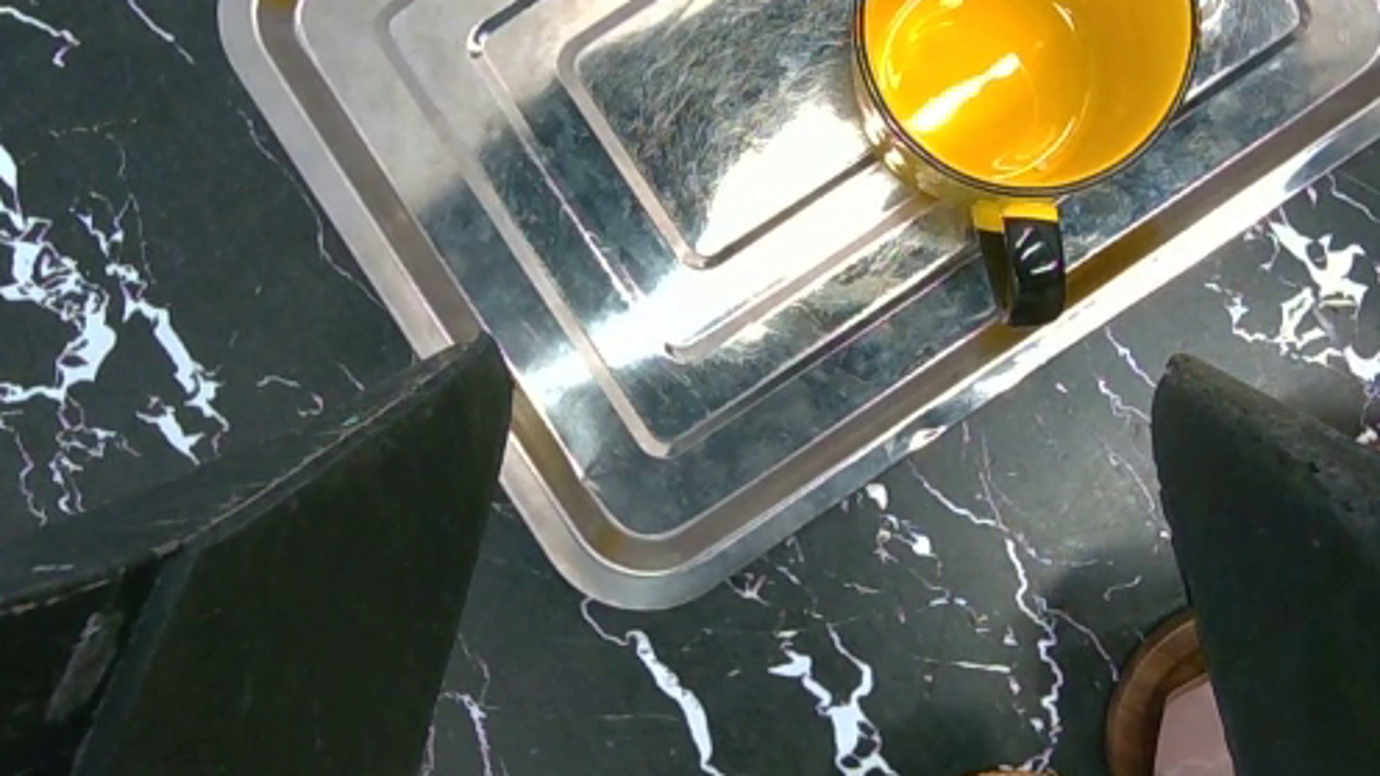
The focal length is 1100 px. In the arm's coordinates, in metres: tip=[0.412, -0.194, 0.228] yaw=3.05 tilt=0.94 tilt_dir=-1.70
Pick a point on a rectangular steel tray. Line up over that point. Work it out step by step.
Rectangular steel tray: at (538, 43)
Going straight down, the gripper lands at: (805, 340)
Error right in the image ≈ -0.089 m
Error up in the image ≈ 0.098 m
Image right, in the arm's axes = (cos(yaw), sin(yaw)) = (cos(3.05), sin(3.05)) = (-0.996, 0.091)
Image up, in the arm's axes = (-sin(yaw), cos(yaw)) = (-0.091, -0.996)
Move = error right * image right + error up * image up = -0.089 * (-0.996, 0.091) + 0.098 * (-0.091, -0.996) = (0.080, -0.106) m
Goal = tip + move = (0.412, -0.194) + (0.080, -0.106) = (0.492, -0.300) m
Distance to move = sqrt(0.080^2 + (-0.106)^2) = 0.133 m
Already lined up (within 0.02 m)? 0.133 >= 0.02, so no
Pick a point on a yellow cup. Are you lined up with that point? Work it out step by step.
Yellow cup: at (1028, 6)
Going straight down, the gripper lands at: (805, 340)
Error right in the image ≈ 0.071 m
Error up in the image ≈ 0.108 m
Image right, in the arm's axes = (cos(yaw), sin(yaw)) = (cos(3.05), sin(3.05)) = (-0.996, 0.091)
Image up, in the arm's axes = (-sin(yaw), cos(yaw)) = (-0.091, -0.996)
Move = error right * image right + error up * image up = 0.071 * (-0.996, 0.091) + 0.108 * (-0.091, -0.996) = (-0.081, -0.101) m
Goal = tip + move = (0.412, -0.194) + (-0.081, -0.101) = (0.331, -0.295) m
Distance to move = sqrt((-0.081)^2 + (-0.101)^2) = 0.129 m
Lined up (within 0.02 m)? 0.129 >= 0.02, so no
